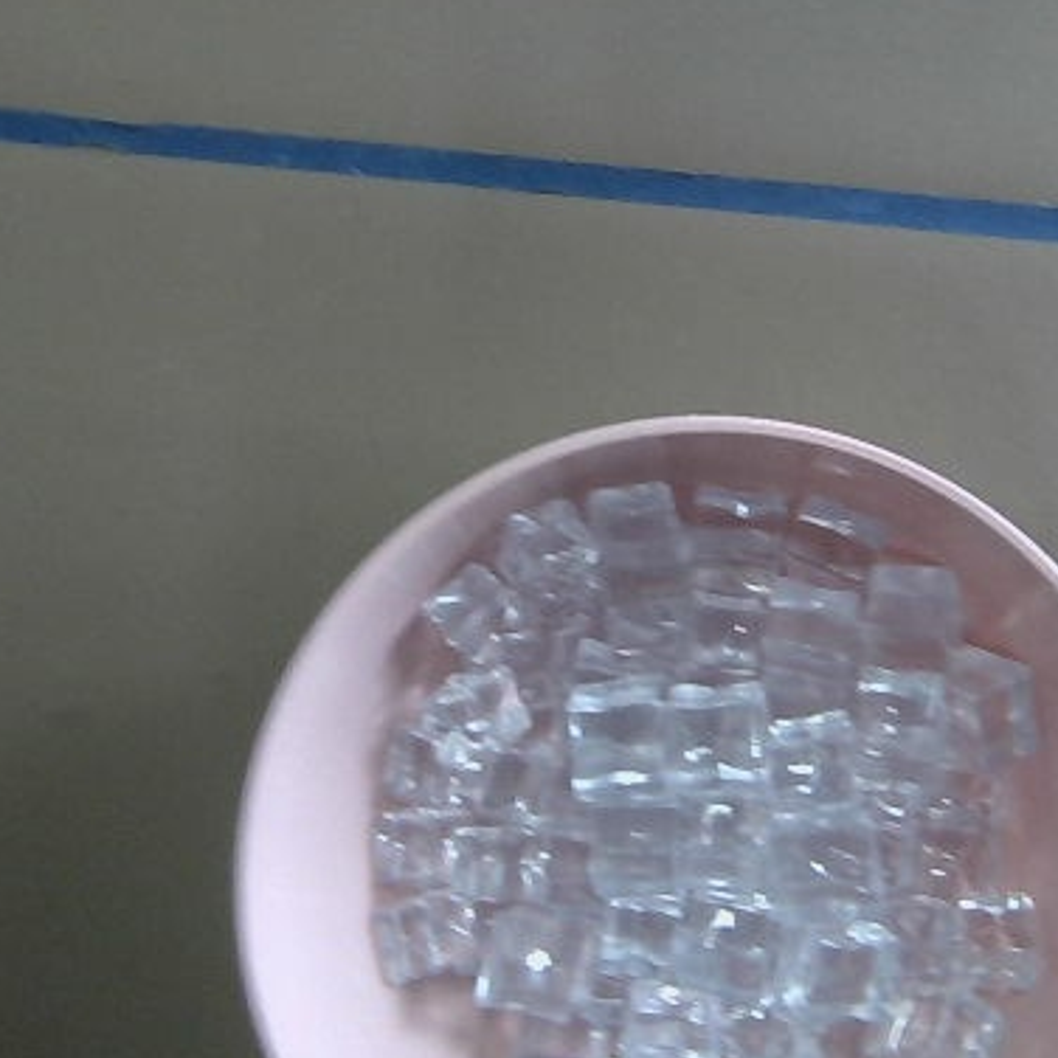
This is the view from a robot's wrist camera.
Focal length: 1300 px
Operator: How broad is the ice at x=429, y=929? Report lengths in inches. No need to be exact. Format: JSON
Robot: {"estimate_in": 1}
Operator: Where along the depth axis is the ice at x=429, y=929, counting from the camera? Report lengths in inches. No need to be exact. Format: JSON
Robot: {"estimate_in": 13}
